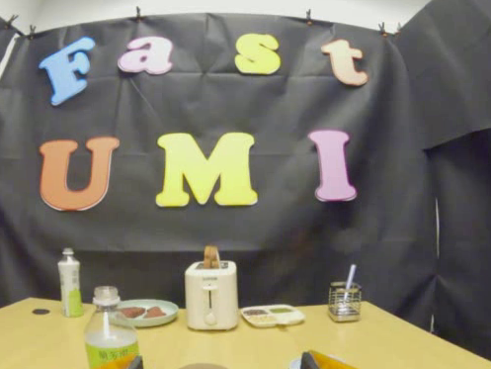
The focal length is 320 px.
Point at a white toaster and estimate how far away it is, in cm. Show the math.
Position in the image: (212, 315)
Endpoints: (186, 297), (237, 295)
Size in pixels = sqrt((237 - 186)**2 + (297 - 295)**2) = 51 px
Real size ~ 12.6 cm
Depth = focal length * real size / size in pixels = 320 * 12.6 / 51 = 79.1 cm
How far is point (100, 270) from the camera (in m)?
1.050
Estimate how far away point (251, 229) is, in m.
1.091
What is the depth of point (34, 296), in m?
1.034
